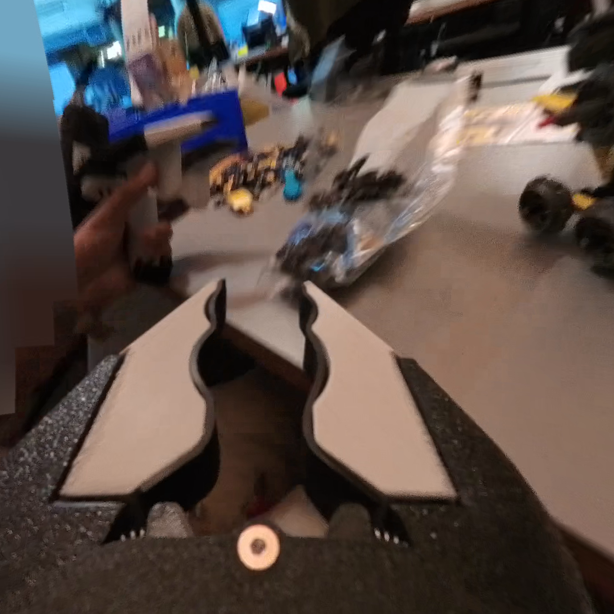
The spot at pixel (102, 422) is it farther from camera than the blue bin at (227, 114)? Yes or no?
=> No.
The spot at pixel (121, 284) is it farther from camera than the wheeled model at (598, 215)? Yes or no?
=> Yes.
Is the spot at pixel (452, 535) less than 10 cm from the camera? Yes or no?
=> Yes.
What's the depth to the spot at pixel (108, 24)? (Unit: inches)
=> Around 174.9 in.
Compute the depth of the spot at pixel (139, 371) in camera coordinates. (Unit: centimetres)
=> Around 8.4 cm.
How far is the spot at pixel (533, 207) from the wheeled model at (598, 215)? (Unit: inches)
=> Around 1.9 in.
